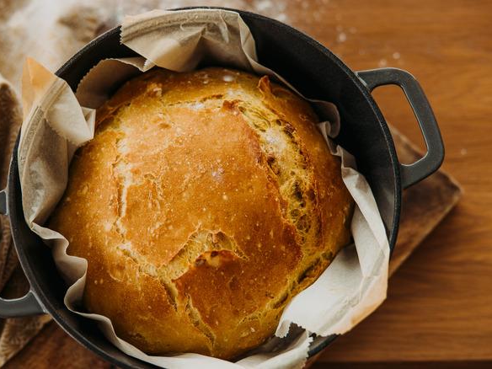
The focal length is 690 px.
[request] Determine the physical width of the round bread loaf at (203, 209). [cm] Tell me briefly.
[reply] The real-world width of the round bread loaf at (203, 209) is close to 20.7 centimeters.
[request] What's the depth to the round bread loaf at (203, 209) in cm? Tell me briefly.
[reply] The camera is separated from the round bread loaf at (203, 209) by 47.3 centimeters.
